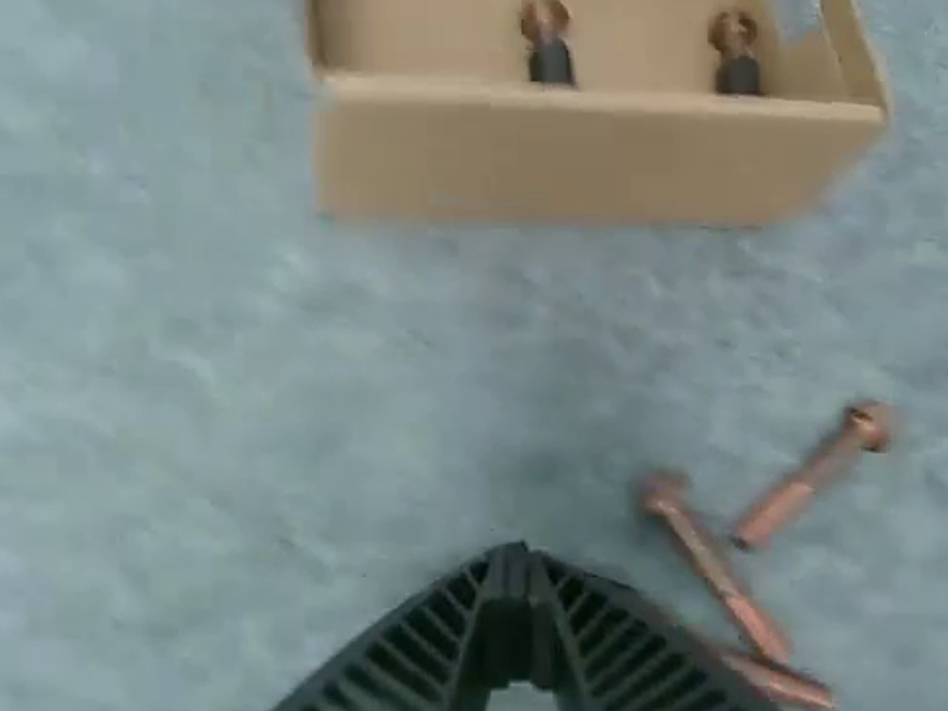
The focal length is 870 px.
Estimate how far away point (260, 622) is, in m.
0.255
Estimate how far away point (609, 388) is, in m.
0.311
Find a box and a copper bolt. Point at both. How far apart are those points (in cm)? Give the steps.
Box: pixel (435, 126), depth ≈ 26.9 cm
Copper bolt: pixel (865, 427), depth ≈ 31.8 cm
Offset in the image plane ≈ 17.5 cm
Depth offset = 31.8 - 26.9 = 4.9 cm
Straight-line distance = √(offset in the image plane² + depth offset²) = √(17.5² + 4.9²) = 18.2 cm
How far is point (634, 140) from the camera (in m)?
0.288
